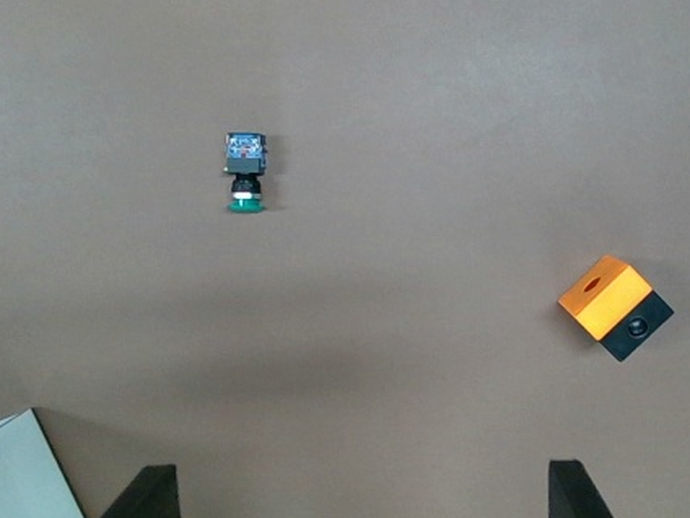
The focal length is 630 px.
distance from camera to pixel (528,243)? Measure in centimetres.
64.8

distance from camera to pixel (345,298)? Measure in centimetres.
67.9

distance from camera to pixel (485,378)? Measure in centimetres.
67.6

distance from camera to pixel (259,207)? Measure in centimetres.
65.1

